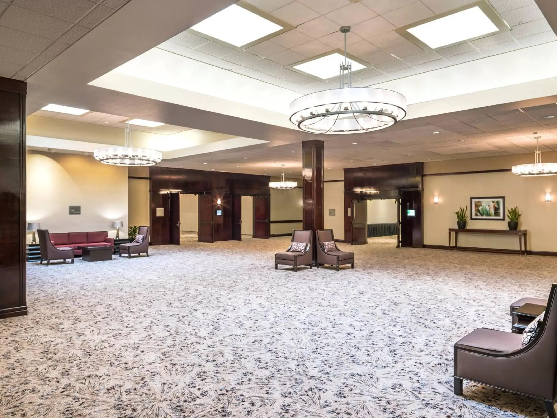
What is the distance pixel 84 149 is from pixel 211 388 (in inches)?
443

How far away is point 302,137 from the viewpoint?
10.1 metres

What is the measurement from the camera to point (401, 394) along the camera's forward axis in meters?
3.35

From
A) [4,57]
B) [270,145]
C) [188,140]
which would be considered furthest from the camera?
[188,140]

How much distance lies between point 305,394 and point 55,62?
16.4 ft

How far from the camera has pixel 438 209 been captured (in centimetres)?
1591

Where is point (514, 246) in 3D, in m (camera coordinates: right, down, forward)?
(8.36, 1.32, 14.08)

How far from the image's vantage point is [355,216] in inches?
711

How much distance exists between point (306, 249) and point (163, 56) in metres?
5.79

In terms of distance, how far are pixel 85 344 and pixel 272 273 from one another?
5.42 m

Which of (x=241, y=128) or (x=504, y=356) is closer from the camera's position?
(x=504, y=356)

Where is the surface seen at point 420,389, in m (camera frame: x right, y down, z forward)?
(1.24, 1.57, 3.44)

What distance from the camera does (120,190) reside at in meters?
14.5

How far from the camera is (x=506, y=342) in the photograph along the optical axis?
10.9 feet

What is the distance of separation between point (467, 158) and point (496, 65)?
8.71 m

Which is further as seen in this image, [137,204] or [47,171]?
[137,204]

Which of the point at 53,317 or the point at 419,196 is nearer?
the point at 53,317

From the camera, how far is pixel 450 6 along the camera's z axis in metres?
5.06

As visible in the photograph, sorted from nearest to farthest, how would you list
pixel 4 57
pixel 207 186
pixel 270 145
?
1. pixel 4 57
2. pixel 270 145
3. pixel 207 186

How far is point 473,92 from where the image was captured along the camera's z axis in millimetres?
7333

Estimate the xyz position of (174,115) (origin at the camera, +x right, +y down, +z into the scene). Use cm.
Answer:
(-207, -187, 776)

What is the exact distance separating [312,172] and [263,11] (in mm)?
5772

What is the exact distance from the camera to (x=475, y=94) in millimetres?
7267
